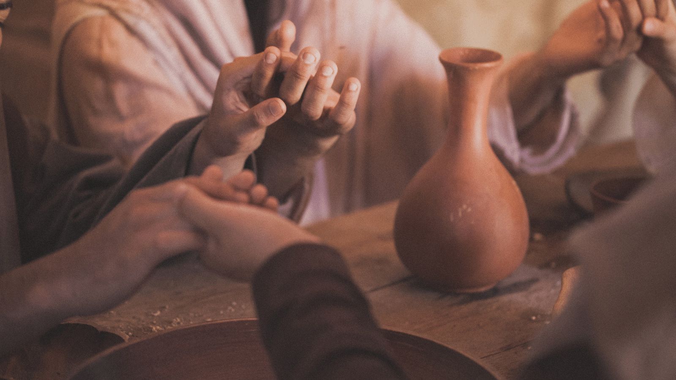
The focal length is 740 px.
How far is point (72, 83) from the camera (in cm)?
101.9
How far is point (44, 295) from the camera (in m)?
0.62
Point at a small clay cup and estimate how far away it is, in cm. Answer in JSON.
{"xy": [612, 192], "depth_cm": 90.4}
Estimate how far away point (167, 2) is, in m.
1.03
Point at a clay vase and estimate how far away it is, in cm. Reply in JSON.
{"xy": [463, 193], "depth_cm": 76.1}
